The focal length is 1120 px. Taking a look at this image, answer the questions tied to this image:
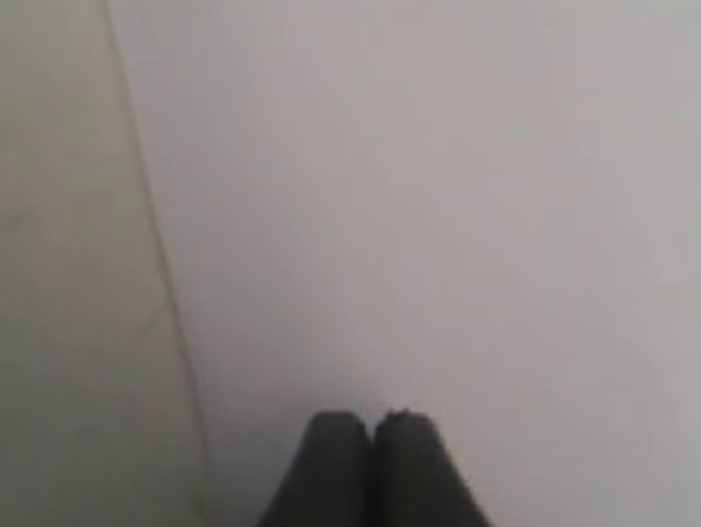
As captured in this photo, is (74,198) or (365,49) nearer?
(74,198)

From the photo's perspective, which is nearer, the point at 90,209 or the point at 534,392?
the point at 90,209

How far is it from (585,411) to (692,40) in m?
0.074

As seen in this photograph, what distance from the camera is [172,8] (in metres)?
0.134

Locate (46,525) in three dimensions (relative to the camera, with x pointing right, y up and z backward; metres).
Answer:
(-0.029, -0.025, -0.112)

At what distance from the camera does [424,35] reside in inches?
6.19

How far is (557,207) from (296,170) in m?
0.045

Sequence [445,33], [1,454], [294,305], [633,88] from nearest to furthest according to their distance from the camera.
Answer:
[1,454] < [294,305] < [445,33] < [633,88]

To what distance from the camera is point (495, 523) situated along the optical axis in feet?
0.476

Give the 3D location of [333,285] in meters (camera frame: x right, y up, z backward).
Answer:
(-0.002, -0.003, -0.139)

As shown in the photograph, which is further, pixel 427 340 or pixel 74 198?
pixel 427 340

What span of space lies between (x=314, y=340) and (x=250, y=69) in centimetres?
3.4

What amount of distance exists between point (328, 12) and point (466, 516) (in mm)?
77

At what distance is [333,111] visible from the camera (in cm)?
14.5

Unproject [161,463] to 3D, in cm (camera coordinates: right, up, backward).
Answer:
(-2.0, -2.1, -12.0)

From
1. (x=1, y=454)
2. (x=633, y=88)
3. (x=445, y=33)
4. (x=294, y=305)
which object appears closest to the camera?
(x=1, y=454)

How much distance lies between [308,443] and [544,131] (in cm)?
7.6

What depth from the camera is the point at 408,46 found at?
0.509ft

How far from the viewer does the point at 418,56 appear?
0.156 m

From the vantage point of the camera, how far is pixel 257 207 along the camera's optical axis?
135 millimetres

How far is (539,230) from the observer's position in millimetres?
162

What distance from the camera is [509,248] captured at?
158mm
